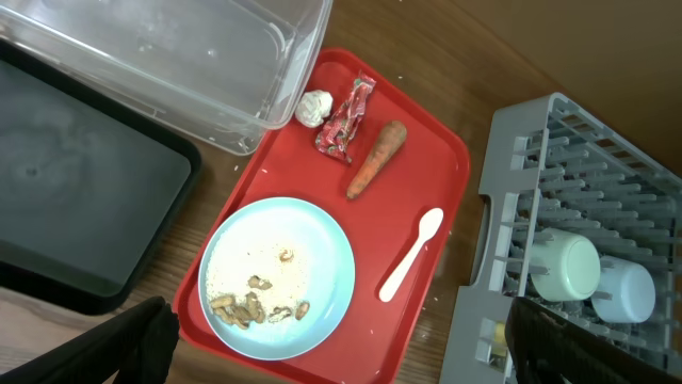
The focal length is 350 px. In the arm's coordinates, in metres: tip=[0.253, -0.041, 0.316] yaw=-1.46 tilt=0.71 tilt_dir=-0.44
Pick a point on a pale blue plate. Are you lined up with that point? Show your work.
Pale blue plate: at (266, 342)
Where the gripper would land, going straight down: (221, 256)
Gap right in the picture ≈ 0.055 m
Gap up in the picture ≈ -0.099 m
Picture right, in the arm's axes = (cos(yaw), sin(yaw)) = (cos(-1.46), sin(-1.46)) = (0.111, -0.994)
Picture up, in the arm's axes = (-sin(yaw), cos(yaw)) = (0.994, 0.111)
Move = gap right × picture right + gap up × picture up = 0.055 × (0.111, -0.994) + (-0.099) × (0.994, 0.111) = (-0.092, -0.066) m
Target = tip + move = (0.253, -0.041) + (-0.092, -0.066) = (0.161, -0.107) m
Distance to move = √((-0.092)² + (-0.066)²) = 0.113 m
Lined up (within 0.02 m)? 0.113 ≥ 0.02, so no
